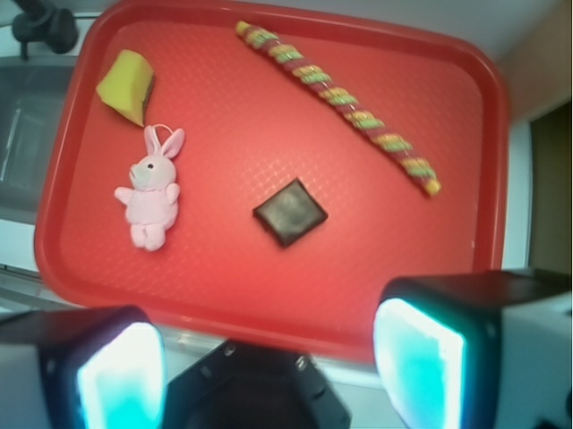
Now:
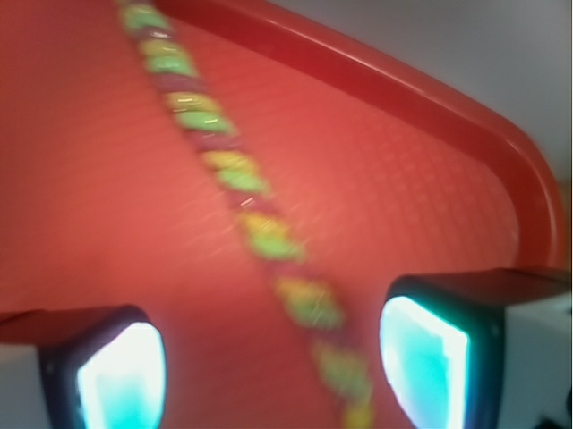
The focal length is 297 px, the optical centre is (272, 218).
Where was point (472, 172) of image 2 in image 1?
[447, 68]
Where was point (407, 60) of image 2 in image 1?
[397, 21]
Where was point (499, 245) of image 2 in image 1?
[472, 99]
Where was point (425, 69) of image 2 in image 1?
[408, 23]
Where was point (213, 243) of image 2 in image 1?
[336, 136]
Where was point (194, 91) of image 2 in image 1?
[308, 64]
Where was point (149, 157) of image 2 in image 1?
[290, 105]
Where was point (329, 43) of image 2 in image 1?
[358, 24]
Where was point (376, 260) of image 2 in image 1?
[415, 122]
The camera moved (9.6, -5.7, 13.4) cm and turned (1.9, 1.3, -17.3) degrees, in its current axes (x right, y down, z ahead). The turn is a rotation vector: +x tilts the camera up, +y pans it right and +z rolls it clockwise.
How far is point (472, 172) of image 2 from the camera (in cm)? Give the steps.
In image 1: (447, 68)
Lens distortion: too large to triangulate
Estimated depth ≈ 14.5 cm
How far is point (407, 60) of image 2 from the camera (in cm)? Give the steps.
In image 1: (397, 21)
Lens distortion: too large to triangulate
Estimated depth ≈ 14.4 cm
